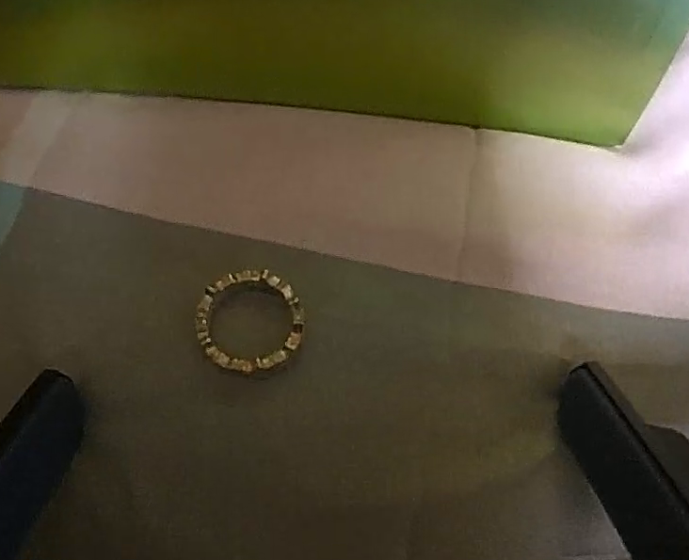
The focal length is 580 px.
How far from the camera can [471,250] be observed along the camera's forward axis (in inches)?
4.81

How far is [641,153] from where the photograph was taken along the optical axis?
0.438ft

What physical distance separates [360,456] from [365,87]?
0.08 m

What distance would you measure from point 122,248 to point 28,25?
0.06 meters

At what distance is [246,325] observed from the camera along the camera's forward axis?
0.11 meters

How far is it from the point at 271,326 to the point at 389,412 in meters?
0.03

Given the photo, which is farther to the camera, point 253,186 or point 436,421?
point 253,186

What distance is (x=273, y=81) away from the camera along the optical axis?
5.07 inches

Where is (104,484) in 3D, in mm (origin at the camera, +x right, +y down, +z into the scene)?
(-45, 40, 100)

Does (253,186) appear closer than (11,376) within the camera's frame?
No

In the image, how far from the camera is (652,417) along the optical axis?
107mm

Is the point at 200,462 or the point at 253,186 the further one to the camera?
the point at 253,186

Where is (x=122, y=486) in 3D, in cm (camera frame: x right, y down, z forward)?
(-4.1, 4.0, 10.0)

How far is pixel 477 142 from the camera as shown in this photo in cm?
13.4

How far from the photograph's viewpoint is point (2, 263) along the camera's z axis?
118mm

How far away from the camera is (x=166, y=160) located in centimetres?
13.0

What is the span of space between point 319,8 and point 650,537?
113 mm

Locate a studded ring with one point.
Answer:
[250,335]
